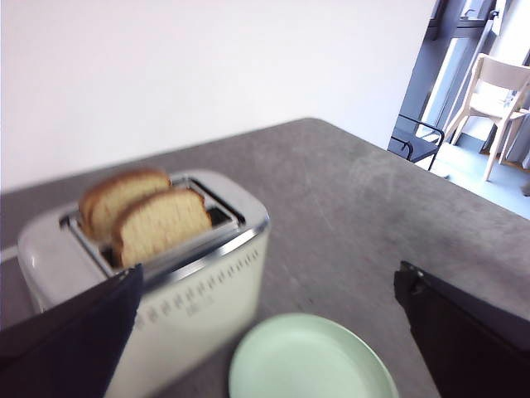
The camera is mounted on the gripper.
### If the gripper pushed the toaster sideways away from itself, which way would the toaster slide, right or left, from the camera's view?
Left

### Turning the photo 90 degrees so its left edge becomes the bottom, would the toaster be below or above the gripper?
Below

